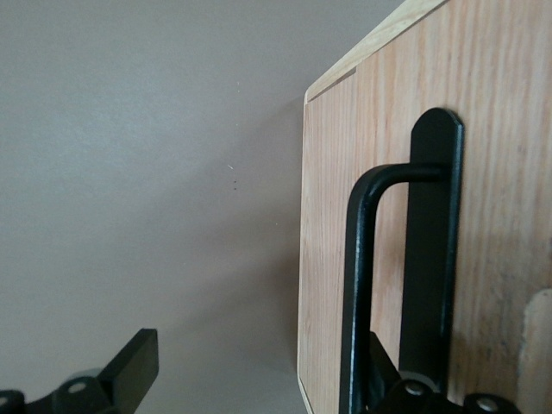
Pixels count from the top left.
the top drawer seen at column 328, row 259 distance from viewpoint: 275 millimeters
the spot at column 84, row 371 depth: 351 millimeters
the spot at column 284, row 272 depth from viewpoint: 385 millimeters
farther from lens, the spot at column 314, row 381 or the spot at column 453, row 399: the spot at column 314, row 381
